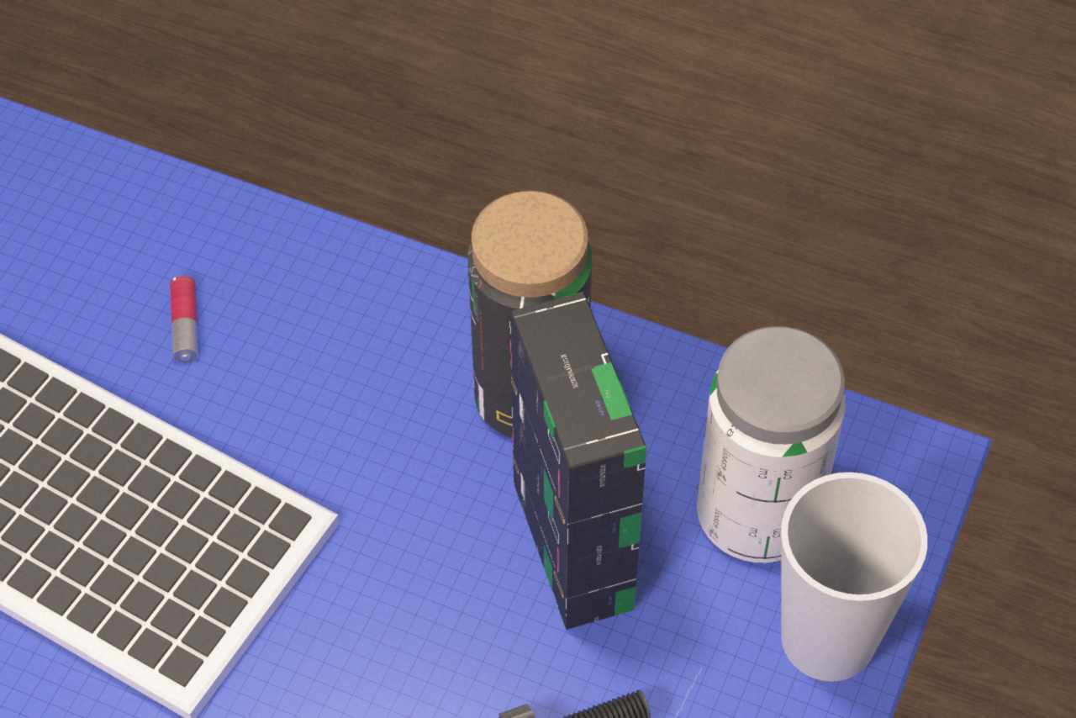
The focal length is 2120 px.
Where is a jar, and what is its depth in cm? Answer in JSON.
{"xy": [767, 436], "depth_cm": 99.7}
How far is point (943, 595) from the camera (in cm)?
184.3
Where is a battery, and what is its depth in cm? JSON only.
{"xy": [183, 319], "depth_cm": 116.7}
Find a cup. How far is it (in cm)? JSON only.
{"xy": [850, 556], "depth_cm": 105.2}
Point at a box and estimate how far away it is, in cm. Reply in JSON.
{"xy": [576, 458], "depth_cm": 94.6}
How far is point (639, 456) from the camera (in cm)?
95.4
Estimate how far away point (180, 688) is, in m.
1.046
